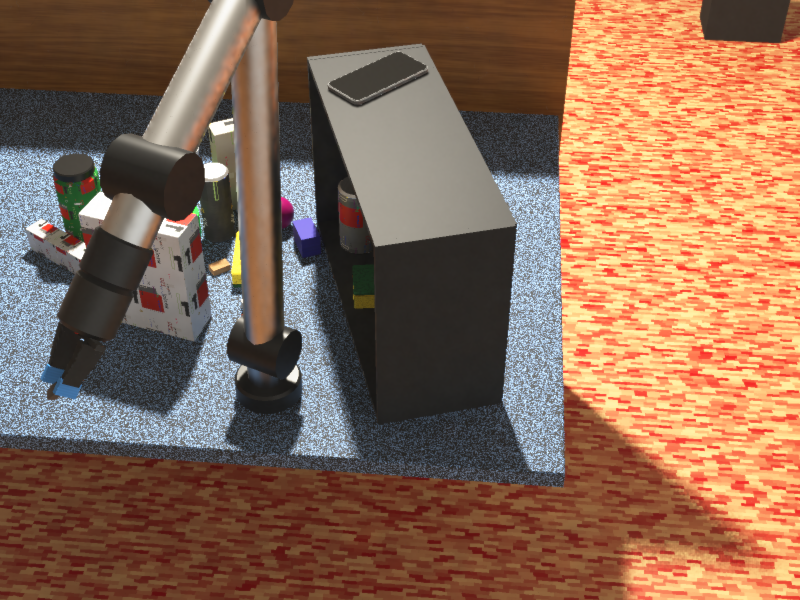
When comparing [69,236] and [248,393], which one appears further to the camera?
[69,236]

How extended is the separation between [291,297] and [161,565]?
749 millimetres

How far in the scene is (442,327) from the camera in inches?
62.77

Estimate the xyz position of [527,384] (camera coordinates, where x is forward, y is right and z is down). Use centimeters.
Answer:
(175.1, 19.0, 12.6)

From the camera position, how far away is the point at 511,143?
2.241 m

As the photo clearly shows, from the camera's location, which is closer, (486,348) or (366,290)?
(486,348)

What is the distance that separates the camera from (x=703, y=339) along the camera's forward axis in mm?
2834

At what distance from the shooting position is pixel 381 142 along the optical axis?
165.5 centimetres

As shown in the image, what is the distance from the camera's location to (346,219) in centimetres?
192.5

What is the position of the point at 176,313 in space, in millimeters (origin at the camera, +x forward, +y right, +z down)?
(1794, -341, 21)

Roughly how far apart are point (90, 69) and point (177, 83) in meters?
1.175

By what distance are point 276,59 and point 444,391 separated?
21.31 inches

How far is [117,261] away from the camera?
3.970 feet

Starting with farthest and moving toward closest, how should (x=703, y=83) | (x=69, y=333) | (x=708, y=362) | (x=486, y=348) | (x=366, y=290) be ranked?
(x=703, y=83), (x=708, y=362), (x=366, y=290), (x=486, y=348), (x=69, y=333)

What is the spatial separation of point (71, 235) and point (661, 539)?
130.1cm

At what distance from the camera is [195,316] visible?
5.920 feet

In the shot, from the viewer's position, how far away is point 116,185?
121.3 centimetres
